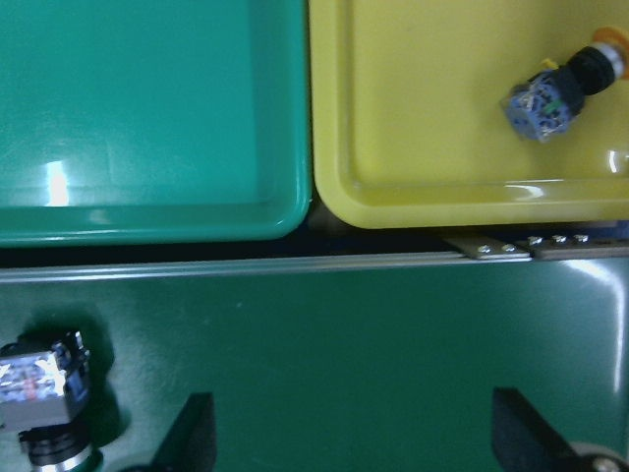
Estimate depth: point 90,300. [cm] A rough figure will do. The camera is 24cm from point 90,300.
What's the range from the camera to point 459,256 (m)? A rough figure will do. 0.26m, roughly.
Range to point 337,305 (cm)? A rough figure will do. Approximately 25cm.
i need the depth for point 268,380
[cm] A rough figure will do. Somewhere near 26cm.
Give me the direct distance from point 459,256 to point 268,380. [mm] Around 130mm, point to point.
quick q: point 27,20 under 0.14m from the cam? No
